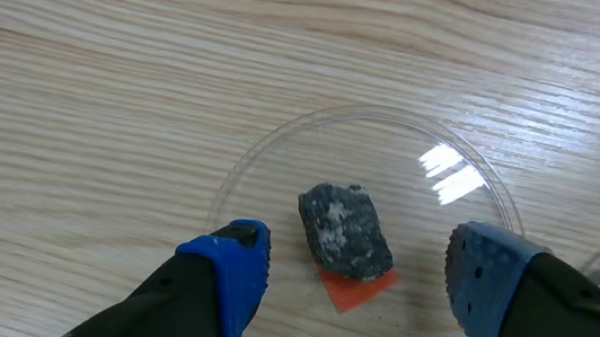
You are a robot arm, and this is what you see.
The dark grey mineral at <342, 230> lies at roughly 119 millimeters from the camera.
The estimated width of the dark grey mineral at <342, 230> is 20 millimeters.
Judging from the image, the dark grey mineral at <342, 230> is about 29 millimeters long.
